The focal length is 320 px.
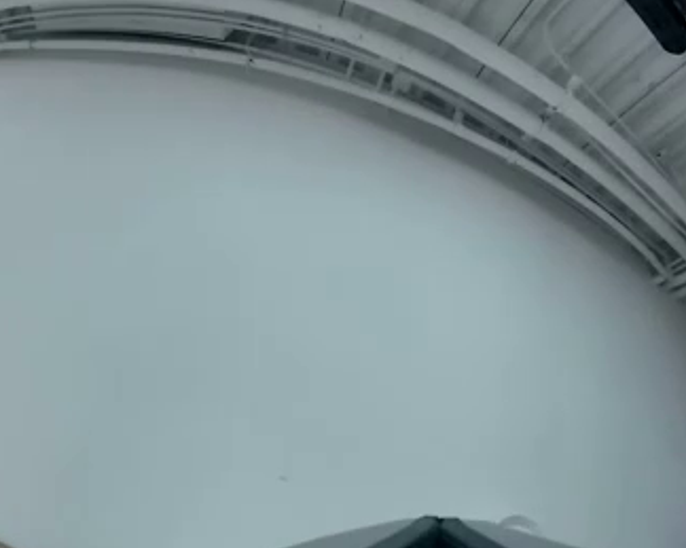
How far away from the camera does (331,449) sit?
783mm

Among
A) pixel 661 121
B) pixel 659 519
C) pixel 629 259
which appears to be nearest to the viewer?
pixel 659 519

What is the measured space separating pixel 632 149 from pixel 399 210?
1.109 m

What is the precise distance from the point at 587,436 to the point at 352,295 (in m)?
1.100

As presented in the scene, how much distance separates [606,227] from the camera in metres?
1.598

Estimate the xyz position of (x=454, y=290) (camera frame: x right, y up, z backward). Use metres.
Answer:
(0.396, -0.051, -1.116)

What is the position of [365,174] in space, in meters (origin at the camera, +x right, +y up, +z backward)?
(0.078, 0.394, -1.304)

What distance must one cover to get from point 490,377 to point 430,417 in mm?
278

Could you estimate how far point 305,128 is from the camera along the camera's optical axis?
4.490ft

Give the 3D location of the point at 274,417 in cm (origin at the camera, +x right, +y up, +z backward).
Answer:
(-19.7, -36.9, -80.5)

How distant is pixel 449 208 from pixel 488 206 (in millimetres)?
223

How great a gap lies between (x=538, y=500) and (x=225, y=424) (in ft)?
3.435

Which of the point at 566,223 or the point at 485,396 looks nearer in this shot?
the point at 485,396

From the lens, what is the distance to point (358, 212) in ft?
3.933

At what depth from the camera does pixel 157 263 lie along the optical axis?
96.7 cm

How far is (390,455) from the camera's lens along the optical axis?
795 millimetres

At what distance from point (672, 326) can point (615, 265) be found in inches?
27.19

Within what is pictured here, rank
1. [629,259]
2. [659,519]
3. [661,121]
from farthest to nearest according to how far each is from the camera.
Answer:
[629,259] → [661,121] → [659,519]

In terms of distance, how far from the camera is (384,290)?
1.058 metres

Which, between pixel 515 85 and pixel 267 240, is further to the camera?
pixel 515 85

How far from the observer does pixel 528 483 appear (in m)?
0.794

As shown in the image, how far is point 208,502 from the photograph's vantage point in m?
0.670

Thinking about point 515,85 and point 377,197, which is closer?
point 377,197
